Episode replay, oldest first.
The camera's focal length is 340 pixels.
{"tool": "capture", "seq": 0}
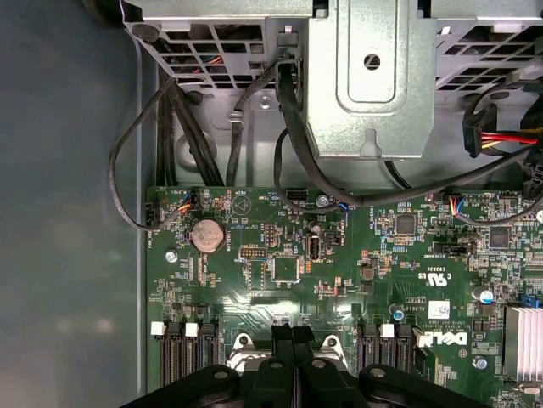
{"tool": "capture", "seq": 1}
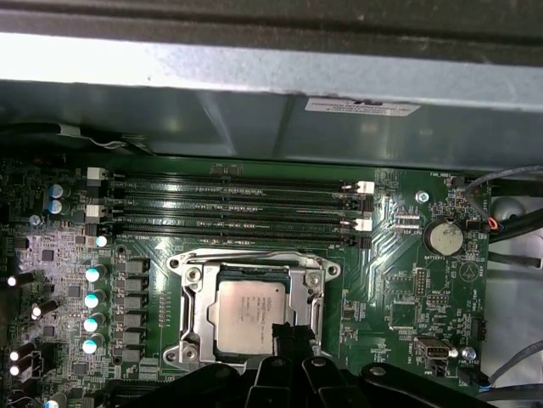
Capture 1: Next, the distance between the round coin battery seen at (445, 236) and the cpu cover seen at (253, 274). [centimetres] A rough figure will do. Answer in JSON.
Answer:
{"result_cm": 12}
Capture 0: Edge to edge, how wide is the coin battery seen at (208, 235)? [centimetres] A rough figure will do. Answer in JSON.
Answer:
{"result_cm": 2}
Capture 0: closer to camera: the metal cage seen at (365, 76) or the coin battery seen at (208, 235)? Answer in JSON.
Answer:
{"result": "metal cage"}
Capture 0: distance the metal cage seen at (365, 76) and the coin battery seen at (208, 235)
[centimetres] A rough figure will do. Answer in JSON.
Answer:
{"result_cm": 13}
